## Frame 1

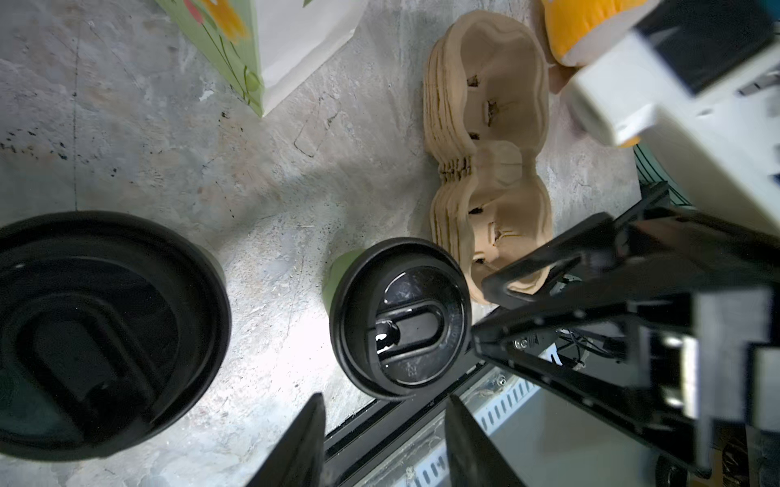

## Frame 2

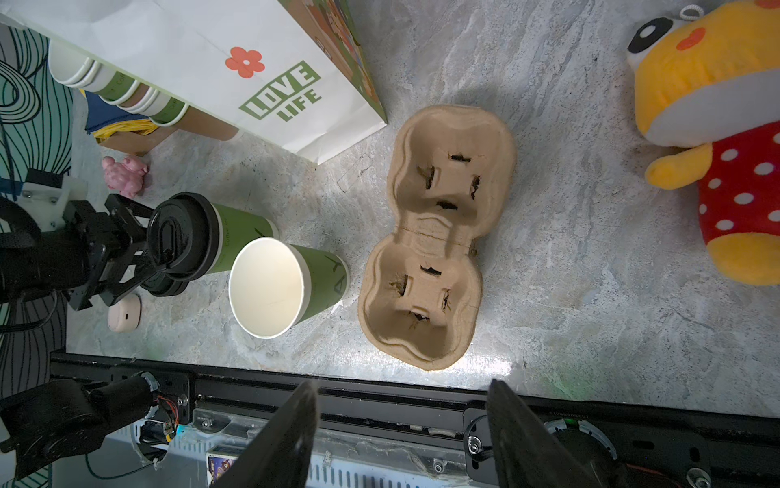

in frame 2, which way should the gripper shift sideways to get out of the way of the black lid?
right
